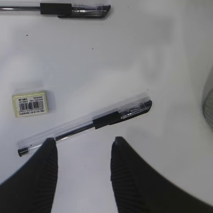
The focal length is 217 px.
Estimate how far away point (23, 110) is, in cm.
21.2
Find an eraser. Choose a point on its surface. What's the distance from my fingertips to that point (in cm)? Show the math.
Where the fingertips would meet: pixel (83, 143), depth ≈ 12.1 cm
Eraser: pixel (30, 103), depth ≈ 21.2 cm
Forward = object depth - fingertip depth = 21.2 - 12.1 = 9.1 cm
Right of the fingertips ≈ -5.2 cm
Down from the fingertips ≈ -2.0 cm
Straight-line distance = √(forward² + right² + down²) = √(9.1² + (-5.2)² + (-2.0)²) = 10.7 cm
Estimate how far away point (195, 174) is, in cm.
26.7
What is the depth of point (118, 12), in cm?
22.5
